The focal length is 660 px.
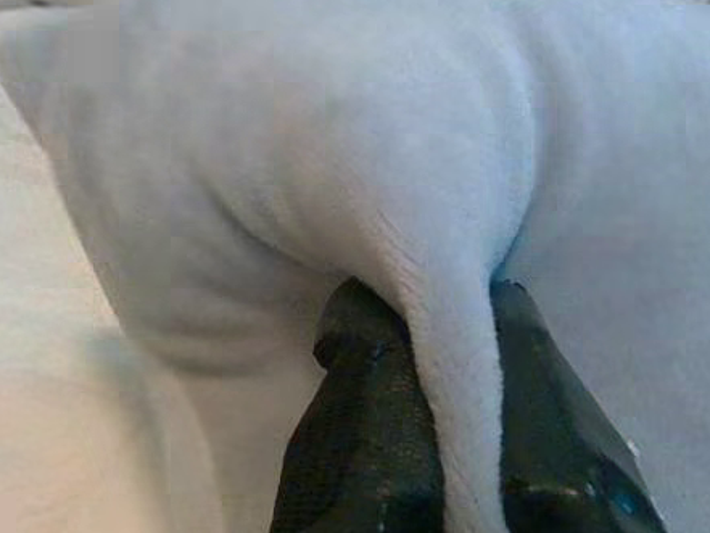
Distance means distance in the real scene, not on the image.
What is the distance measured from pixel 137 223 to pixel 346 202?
6.4 cm

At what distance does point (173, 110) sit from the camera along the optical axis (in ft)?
0.385

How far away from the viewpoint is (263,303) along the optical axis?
0.112 meters

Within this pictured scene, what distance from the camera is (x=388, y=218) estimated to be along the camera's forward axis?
70 millimetres

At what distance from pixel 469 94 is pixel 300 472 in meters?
0.055

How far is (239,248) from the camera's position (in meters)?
0.106

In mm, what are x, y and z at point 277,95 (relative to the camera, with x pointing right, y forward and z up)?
(-11, 92, 24)

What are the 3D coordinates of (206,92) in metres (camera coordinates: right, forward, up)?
(-0.025, 0.110, 0.029)

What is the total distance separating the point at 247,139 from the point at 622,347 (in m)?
0.065

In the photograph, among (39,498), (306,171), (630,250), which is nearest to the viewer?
(306,171)

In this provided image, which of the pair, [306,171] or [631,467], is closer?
[631,467]

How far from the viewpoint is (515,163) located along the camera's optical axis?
8.8 cm

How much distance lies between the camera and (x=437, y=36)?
10.0 cm

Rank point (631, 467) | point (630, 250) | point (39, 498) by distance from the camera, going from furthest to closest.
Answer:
1. point (39, 498)
2. point (630, 250)
3. point (631, 467)

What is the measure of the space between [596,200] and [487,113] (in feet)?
0.085

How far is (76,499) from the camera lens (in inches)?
12.39

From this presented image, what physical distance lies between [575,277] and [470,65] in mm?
36

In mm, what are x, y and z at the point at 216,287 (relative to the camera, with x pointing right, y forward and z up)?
(-24, 116, -4)

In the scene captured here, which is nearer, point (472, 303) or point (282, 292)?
point (472, 303)

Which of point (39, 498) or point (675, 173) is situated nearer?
point (675, 173)

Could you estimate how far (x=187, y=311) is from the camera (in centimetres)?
12.5

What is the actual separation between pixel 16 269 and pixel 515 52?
0.438 meters

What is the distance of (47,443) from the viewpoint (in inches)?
13.37
